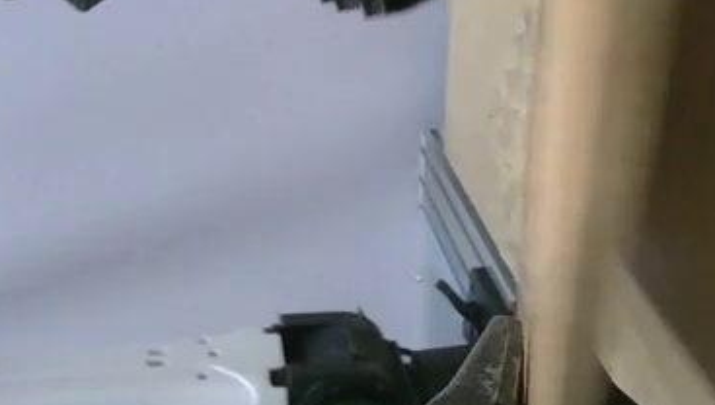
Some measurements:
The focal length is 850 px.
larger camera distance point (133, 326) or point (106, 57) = Point (133, 326)
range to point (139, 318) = 80.9 centimeters
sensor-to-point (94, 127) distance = 72.4 centimeters
